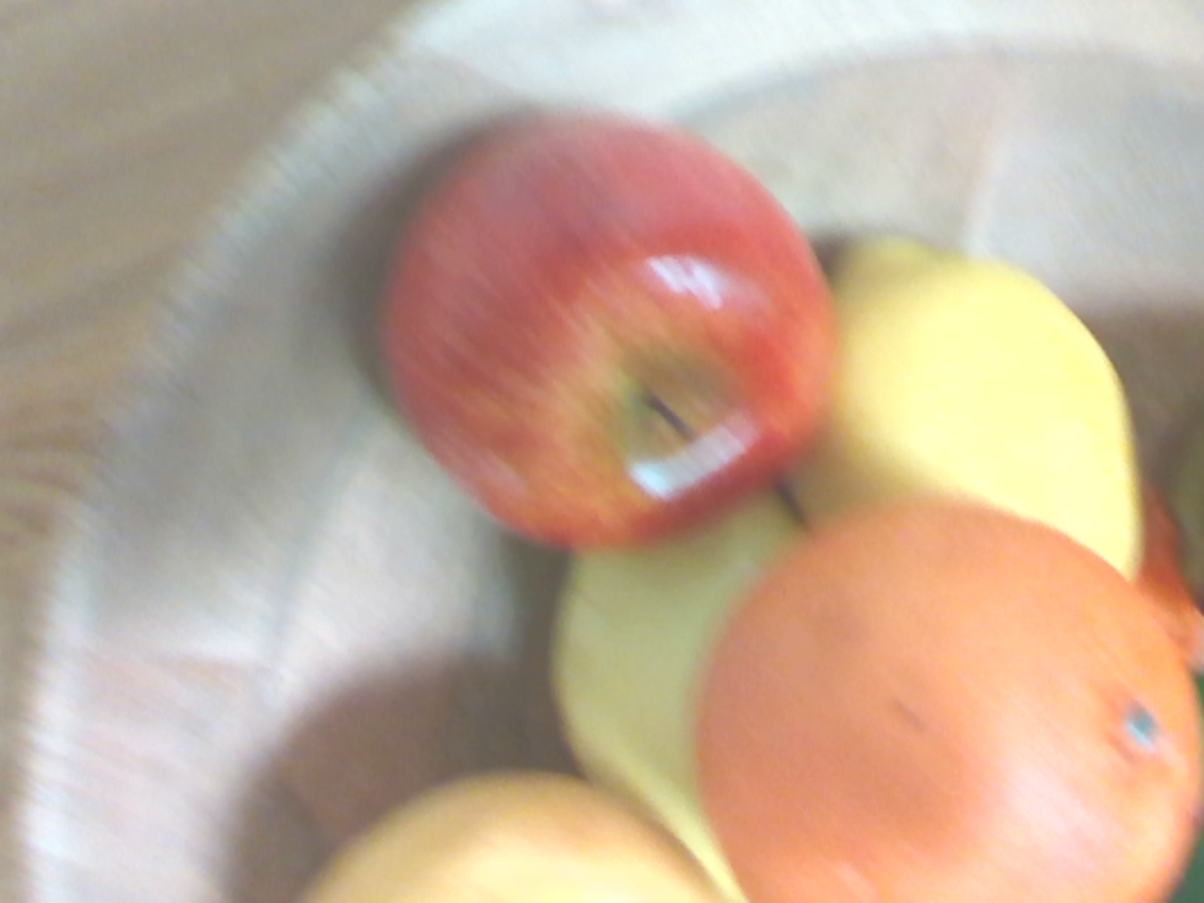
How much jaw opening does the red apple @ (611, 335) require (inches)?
I'd estimate 3.0 inches.

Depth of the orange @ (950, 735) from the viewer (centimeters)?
That's 19.0 centimeters.

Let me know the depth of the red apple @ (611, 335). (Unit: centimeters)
Its depth is about 21.3 centimeters.

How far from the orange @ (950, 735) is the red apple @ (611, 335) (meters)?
approx 0.076 meters

